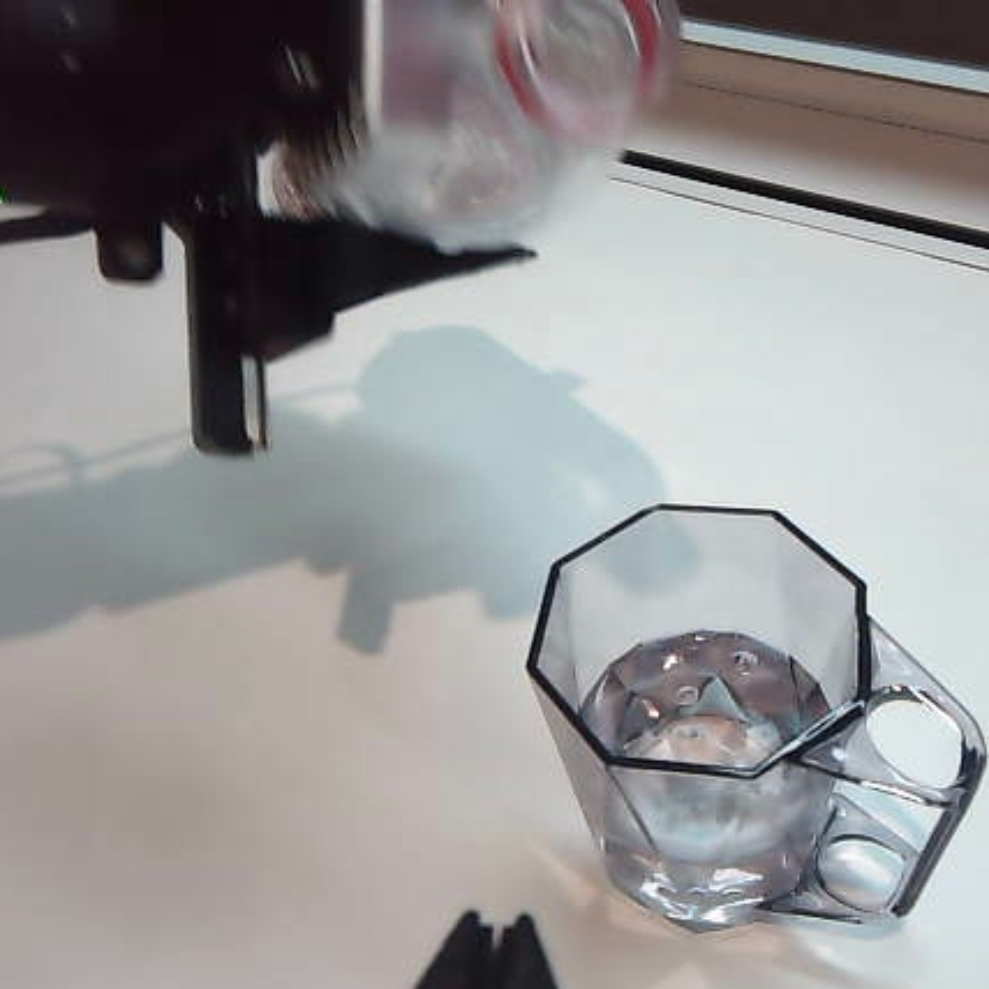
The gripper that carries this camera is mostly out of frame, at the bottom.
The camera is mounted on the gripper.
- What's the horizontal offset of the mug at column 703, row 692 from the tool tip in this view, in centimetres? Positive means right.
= 3.6
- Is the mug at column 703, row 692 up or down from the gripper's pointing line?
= down
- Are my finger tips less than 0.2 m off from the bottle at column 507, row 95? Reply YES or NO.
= YES.
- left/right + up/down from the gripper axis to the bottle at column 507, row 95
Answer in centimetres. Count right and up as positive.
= -1.1, 5.2
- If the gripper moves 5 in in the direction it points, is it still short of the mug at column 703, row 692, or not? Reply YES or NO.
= YES.
